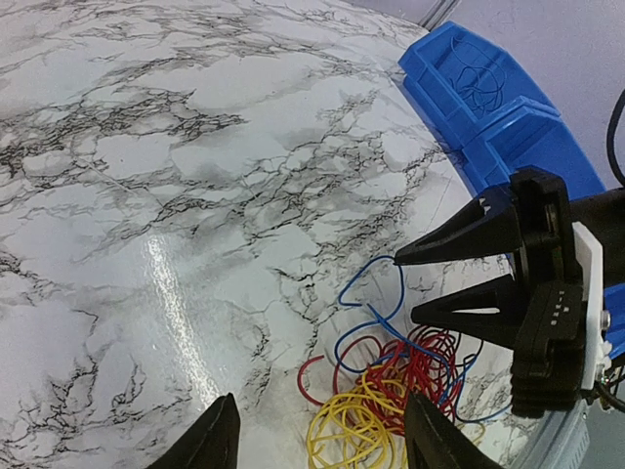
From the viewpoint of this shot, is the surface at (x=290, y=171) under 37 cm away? Yes.
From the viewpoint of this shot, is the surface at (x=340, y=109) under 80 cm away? Yes.
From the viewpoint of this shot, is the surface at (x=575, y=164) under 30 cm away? No.
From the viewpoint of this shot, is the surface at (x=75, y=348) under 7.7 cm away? No.
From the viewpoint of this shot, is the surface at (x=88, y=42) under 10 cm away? No.
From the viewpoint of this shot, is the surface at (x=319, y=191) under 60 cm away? Yes.
